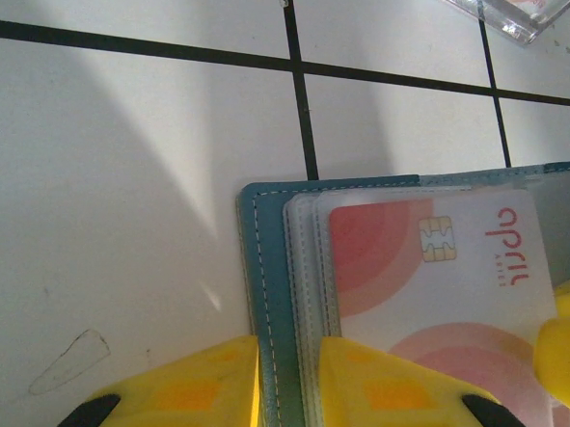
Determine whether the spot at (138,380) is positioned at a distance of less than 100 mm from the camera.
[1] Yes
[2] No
1
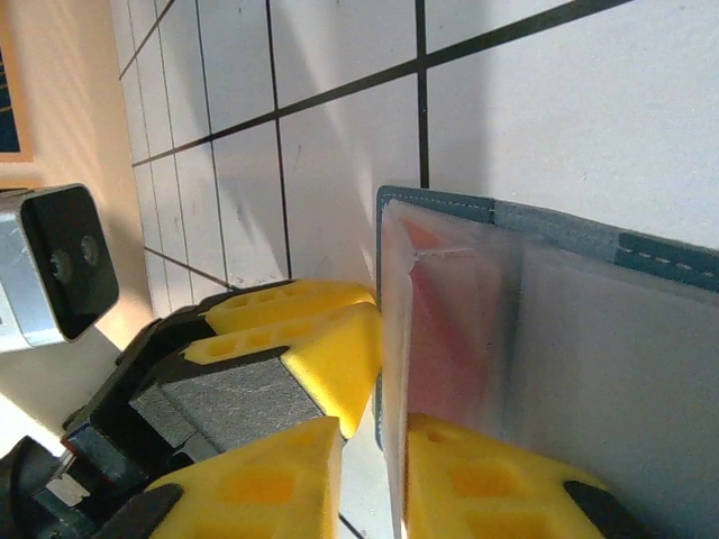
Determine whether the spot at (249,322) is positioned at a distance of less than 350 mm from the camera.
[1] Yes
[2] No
1
